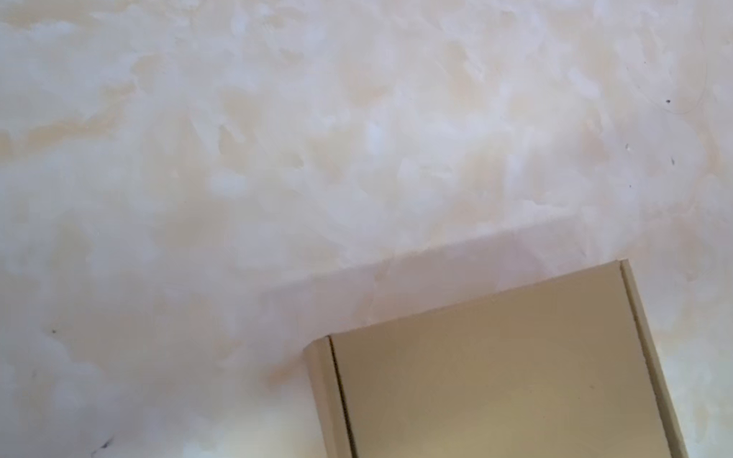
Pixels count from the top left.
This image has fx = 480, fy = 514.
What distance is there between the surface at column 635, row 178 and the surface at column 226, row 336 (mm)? 264 mm
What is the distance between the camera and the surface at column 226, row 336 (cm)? 22.1 cm
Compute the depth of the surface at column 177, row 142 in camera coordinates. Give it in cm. 23.9 cm
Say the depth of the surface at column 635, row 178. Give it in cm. 30.4 cm
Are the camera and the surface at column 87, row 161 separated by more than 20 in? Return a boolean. false
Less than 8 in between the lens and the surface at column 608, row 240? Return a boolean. false
